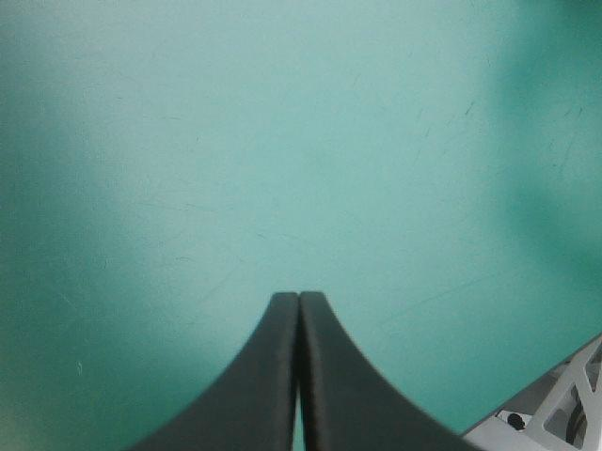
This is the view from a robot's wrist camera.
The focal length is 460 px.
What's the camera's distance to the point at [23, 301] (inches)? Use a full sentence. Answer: In this image, the depth of the point at [23, 301] is roughly 12.4 inches.
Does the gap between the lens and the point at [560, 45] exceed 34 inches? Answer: no
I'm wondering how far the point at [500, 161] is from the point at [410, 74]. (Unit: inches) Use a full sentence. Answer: The point at [410, 74] and the point at [500, 161] sit about 4.6 inches from each other.
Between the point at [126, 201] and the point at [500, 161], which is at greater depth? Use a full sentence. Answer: Of the point at [126, 201] and the point at [500, 161], the camera is farther from the point at [500, 161].
